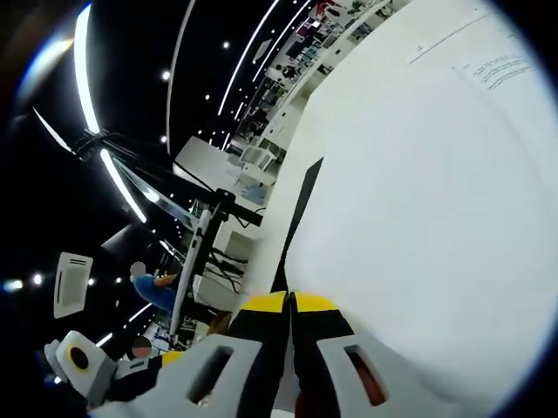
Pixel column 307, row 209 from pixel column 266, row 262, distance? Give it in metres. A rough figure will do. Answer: ~0.12 m
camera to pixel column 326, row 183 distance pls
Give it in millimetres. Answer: ~245 mm
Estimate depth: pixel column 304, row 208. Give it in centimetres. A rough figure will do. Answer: ~27 cm
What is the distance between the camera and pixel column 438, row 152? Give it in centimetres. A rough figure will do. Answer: ~9 cm
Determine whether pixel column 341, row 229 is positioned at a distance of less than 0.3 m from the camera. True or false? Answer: true
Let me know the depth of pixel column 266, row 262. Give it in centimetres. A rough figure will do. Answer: ~31 cm
